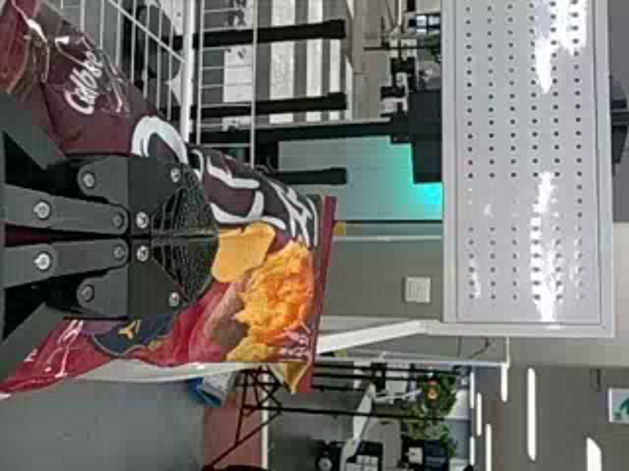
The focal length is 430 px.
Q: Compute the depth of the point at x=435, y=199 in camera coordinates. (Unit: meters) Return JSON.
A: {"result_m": 2.124}
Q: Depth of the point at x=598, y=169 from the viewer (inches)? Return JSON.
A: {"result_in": 18.0}
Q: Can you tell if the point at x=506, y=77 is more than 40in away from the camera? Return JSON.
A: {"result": false}
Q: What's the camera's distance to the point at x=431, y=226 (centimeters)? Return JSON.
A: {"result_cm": 212.2}
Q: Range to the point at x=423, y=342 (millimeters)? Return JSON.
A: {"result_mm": 2071}
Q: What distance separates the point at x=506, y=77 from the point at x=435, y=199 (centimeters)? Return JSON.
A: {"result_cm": 167.9}
